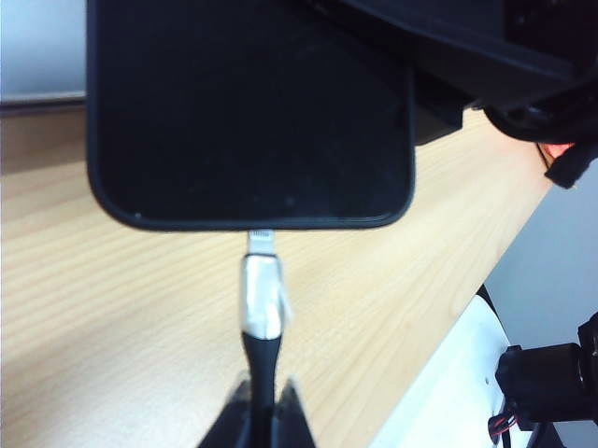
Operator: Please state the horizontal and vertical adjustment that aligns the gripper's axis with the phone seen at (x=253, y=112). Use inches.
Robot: left: 0.1 in; up: 2.2 in
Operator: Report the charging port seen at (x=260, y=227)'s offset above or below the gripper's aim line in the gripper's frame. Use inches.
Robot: up: 1.4 in
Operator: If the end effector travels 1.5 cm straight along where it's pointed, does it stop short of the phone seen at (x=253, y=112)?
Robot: yes
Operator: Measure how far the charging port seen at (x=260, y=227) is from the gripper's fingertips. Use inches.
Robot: roughly 1.5 in
